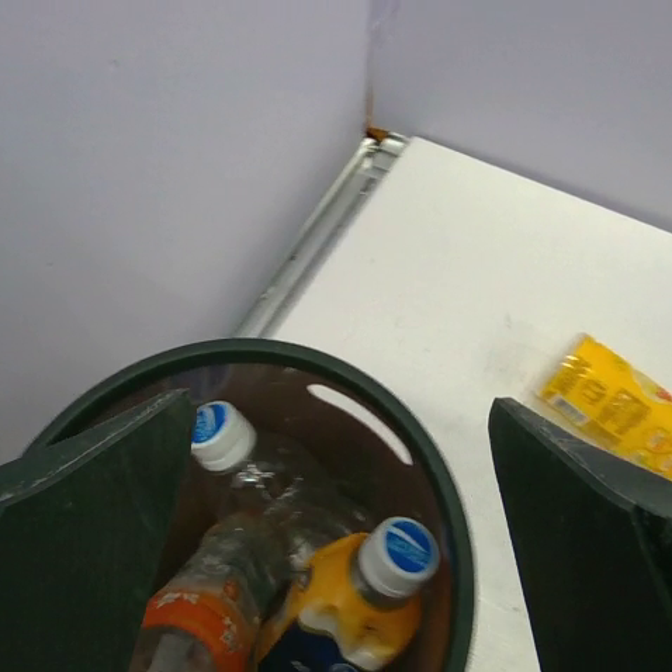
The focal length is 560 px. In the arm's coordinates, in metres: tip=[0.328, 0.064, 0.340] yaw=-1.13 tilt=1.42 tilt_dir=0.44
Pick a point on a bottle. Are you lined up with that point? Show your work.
Bottle: pixel (349, 615)
Going straight down, the gripper lands at: (348, 578)
Offset right in the picture ~ 0.003 m
Offset up in the picture ~ -0.041 m
Picture right, in the arm's axes = (cos(yaw), sin(yaw)) = (cos(-1.13), sin(-1.13)) = (0.427, -0.904)
Picture up, in the arm's axes = (-sin(yaw), cos(yaw)) = (0.904, 0.427)
Move = offset right * picture right + offset up * picture up = 0.003 * (0.427, -0.904) + (-0.041) * (0.904, 0.427) = (-0.036, -0.020) m
New position = tip + move = (0.328, 0.064) + (-0.036, -0.020) = (0.292, 0.044) m
Distance to move = sqrt((-0.036)**2 + (-0.020)**2) = 0.041 m
Lined up (within 0.02 m)? 0.041 >= 0.02, so no
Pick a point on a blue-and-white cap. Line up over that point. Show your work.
Blue-and-white cap: pixel (398, 556)
Going straight down, the gripper lands at: (348, 578)
Offset right in the picture ~ 0.022 m
Offset up in the picture ~ -0.021 m (as if seen from straight overhead; perspective puts the point's pixel above the landing spot)
Picture right, in the arm's axes = (cos(yaw), sin(yaw)) = (cos(-1.13), sin(-1.13)) = (0.427, -0.904)
Picture up, in the arm's axes = (-sin(yaw), cos(yaw)) = (0.904, 0.427)
Move = offset right * picture right + offset up * picture up = 0.022 * (0.427, -0.904) + (-0.021) * (0.904, 0.427) = (-0.010, -0.029) m
New position = tip + move = (0.328, 0.064) + (-0.010, -0.029) = (0.318, 0.035) m
Distance to move = sqrt((-0.010)**2 + (-0.029)**2) = 0.031 m
Lined up before the move (within 0.02 m)? 0.031 >= 0.02, so no
